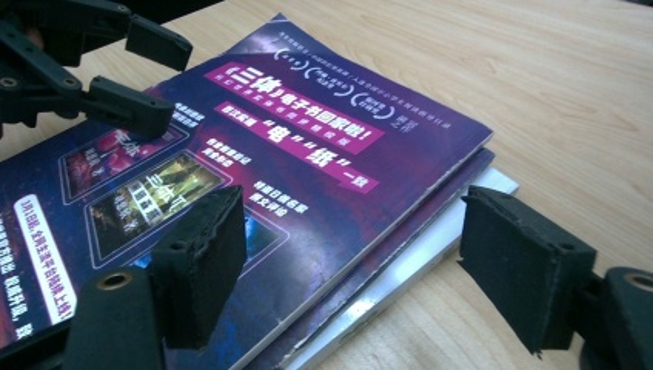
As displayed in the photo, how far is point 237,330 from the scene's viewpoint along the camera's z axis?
12.2 centimetres

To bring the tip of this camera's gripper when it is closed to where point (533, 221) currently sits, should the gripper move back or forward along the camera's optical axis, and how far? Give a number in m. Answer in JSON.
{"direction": "back", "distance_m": 0.037}

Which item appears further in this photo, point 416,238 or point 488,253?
point 416,238

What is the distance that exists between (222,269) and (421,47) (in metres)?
0.28

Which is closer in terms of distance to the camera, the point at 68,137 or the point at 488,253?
the point at 488,253

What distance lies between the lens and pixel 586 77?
0.823 ft

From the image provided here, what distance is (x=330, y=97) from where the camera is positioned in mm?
204

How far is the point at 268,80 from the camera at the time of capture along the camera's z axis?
0.22 metres

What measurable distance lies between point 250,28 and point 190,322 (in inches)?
13.46

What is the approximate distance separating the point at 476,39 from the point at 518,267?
28.4 centimetres

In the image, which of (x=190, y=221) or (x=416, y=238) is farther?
(x=416, y=238)

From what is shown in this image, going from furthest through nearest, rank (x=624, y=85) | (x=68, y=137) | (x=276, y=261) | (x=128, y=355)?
(x=624, y=85)
(x=68, y=137)
(x=276, y=261)
(x=128, y=355)

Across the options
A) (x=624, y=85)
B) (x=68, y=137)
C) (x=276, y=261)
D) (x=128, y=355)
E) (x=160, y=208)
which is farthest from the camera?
(x=624, y=85)

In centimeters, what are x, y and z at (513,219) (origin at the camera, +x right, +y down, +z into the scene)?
(4.4, 0.8, 7.8)

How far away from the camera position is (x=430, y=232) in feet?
0.52

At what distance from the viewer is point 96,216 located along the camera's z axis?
16.2 cm

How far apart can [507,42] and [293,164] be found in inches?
9.54

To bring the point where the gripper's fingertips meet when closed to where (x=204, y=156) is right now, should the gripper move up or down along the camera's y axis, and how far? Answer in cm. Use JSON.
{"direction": "up", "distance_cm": 2.2}

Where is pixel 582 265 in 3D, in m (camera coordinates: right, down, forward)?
(0.050, 0.016, 0.065)

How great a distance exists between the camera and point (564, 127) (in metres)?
0.22

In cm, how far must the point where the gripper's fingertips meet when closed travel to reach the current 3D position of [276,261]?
4.6

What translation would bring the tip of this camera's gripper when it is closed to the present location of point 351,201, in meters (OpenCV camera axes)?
(0.003, 0.001, 0.041)

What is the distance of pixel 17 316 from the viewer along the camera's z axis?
0.434ft

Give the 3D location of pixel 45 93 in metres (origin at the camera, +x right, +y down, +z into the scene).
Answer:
(-0.131, -0.043, 0.156)

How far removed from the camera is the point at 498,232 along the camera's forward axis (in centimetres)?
8.1

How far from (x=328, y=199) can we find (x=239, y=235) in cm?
6.8

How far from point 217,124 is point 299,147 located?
55mm
